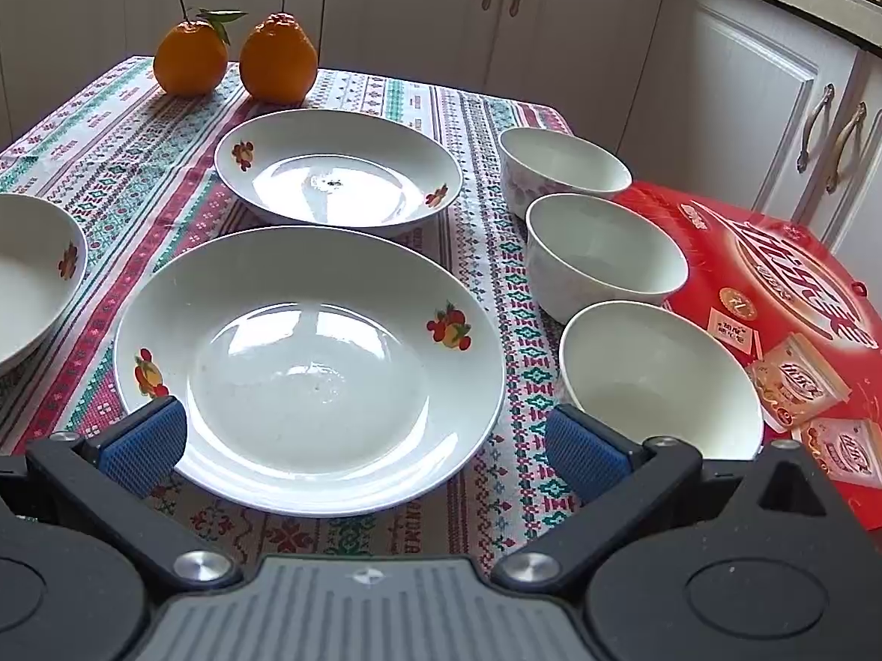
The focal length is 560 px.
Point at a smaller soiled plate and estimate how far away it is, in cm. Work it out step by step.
Location: (342, 168)
Edges: (215, 156), (461, 184)
Size in pixels = √((461 − 215)² + (184 − 156)²) = 248 px
True size ≈ 17.8 cm
Depth = focal length × true size ÷ size in pixels = 560 × 17.8 ÷ 248 = 40.2 cm
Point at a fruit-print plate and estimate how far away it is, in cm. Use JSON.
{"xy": [334, 372], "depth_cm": 27.4}
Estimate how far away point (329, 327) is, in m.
0.30
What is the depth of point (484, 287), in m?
0.35
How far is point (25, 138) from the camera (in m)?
0.45
